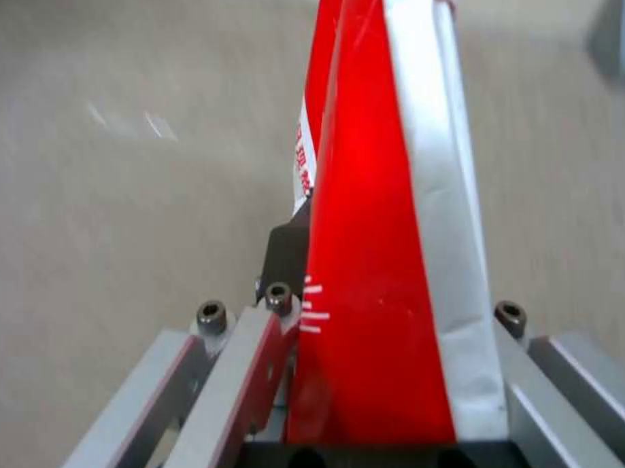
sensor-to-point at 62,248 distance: 0.34 m.
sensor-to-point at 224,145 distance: 0.44 m.
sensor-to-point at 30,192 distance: 0.38 m.
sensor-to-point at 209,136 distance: 0.45 m.
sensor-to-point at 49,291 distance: 0.31 m.
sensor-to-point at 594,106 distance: 0.55 m.
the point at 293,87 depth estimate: 0.53 m.
